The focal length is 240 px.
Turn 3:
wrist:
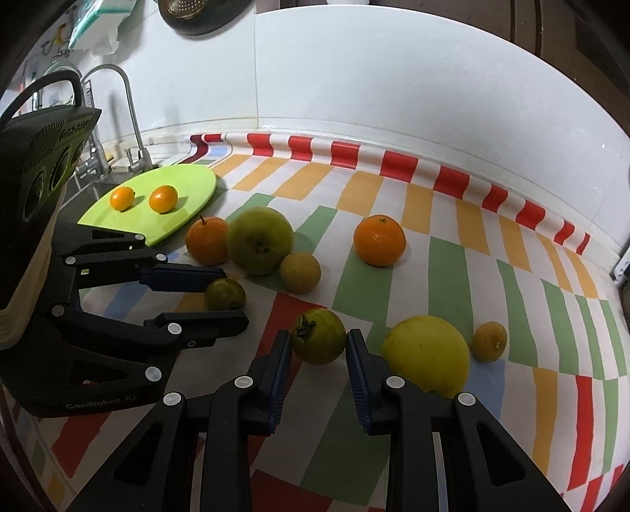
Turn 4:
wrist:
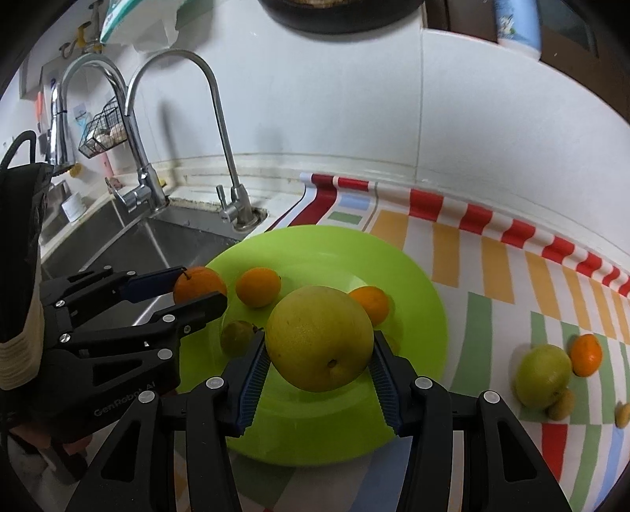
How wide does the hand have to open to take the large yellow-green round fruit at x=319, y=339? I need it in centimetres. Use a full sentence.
To grasp the large yellow-green round fruit at x=319, y=339, the gripper must open about 4.5 centimeters.

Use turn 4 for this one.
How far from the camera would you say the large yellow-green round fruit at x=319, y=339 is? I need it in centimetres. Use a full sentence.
The large yellow-green round fruit at x=319, y=339 is at a depth of 8.8 centimeters.

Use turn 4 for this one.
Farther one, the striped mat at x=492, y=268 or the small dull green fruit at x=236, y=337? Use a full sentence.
Of the striped mat at x=492, y=268 and the small dull green fruit at x=236, y=337, the camera is farther from the striped mat.

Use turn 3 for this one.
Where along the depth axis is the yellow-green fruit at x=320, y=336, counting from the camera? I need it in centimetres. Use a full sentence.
The camera is separated from the yellow-green fruit at x=320, y=336 by 11.0 centimeters.

